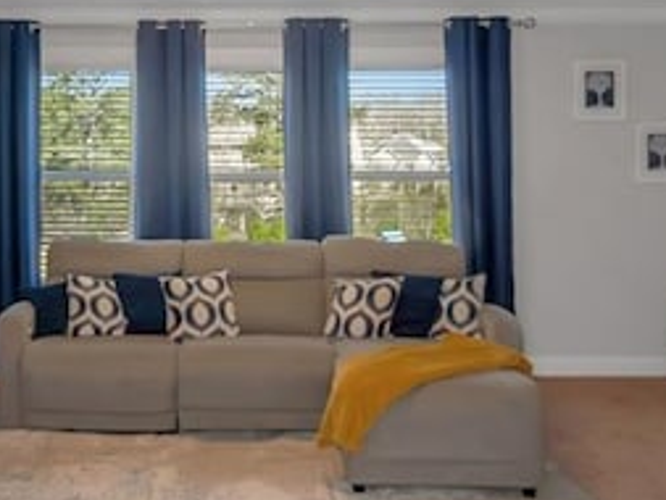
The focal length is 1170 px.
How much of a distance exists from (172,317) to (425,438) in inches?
73.0

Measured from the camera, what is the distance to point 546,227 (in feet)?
25.7

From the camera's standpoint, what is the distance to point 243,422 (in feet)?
19.9

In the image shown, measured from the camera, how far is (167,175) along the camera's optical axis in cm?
741

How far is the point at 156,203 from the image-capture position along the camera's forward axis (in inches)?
292

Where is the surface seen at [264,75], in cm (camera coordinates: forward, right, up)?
(761, -45, 114)

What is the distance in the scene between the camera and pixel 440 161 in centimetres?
777

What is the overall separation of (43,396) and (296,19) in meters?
2.97

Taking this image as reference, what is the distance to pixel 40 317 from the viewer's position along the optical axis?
20.3 feet

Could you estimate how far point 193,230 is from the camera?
7438mm

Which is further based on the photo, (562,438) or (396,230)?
(396,230)

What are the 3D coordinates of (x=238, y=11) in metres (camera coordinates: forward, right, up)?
(7.49, -0.61, 1.53)

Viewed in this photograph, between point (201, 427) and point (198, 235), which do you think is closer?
point (201, 427)

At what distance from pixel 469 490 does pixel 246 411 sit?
1.35 metres

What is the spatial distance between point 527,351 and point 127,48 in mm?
3236

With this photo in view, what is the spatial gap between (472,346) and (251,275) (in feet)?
5.68

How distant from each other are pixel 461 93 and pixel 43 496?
12.9ft

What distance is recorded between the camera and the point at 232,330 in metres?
6.45

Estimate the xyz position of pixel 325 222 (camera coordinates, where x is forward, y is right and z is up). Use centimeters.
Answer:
(751, -6, 18)

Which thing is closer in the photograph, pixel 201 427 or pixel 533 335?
pixel 201 427

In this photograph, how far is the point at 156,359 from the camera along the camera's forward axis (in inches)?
236
